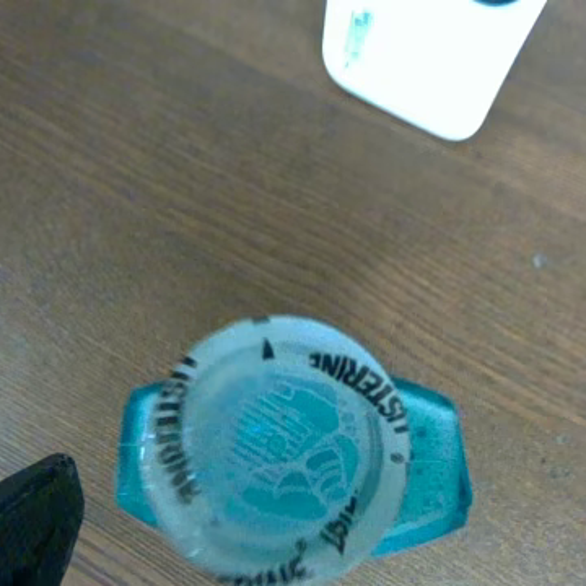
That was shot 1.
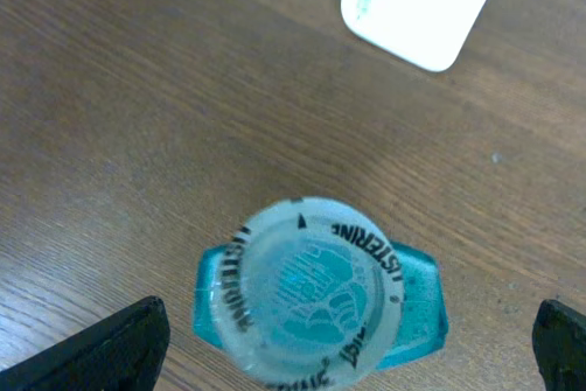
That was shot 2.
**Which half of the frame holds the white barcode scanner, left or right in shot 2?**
Right

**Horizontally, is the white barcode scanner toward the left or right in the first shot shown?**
Right

